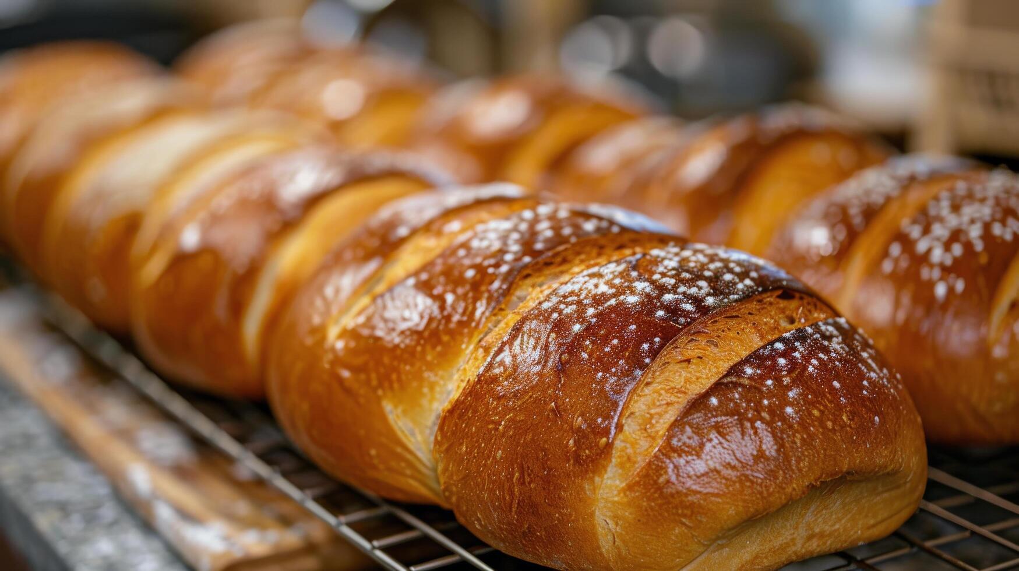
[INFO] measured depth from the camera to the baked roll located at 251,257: 61.2 centimetres
